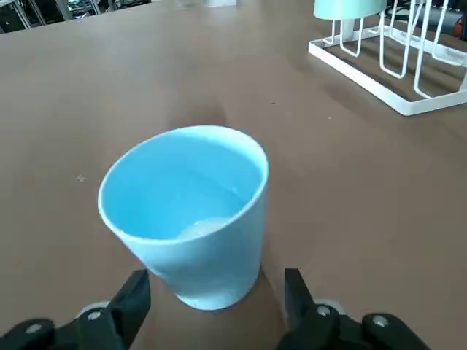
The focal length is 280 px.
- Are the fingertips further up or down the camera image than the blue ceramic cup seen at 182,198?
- The fingertips are further down in the camera image.
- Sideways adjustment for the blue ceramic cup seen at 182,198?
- That's 2.4 cm left.
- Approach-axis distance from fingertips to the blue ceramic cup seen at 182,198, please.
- 2.6 cm from the fingertips.
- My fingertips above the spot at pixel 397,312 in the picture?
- Yes.
